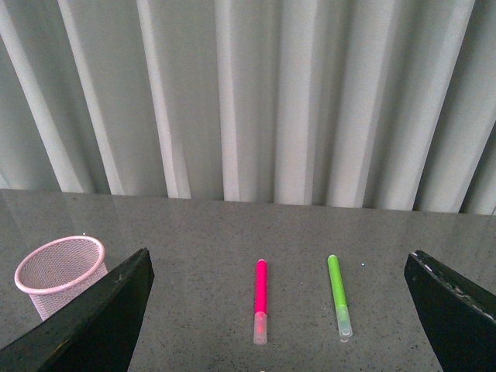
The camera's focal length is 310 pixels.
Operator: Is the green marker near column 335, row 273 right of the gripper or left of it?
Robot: right
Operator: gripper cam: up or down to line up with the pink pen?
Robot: down
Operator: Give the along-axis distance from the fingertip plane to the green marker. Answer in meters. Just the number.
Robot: 0.251
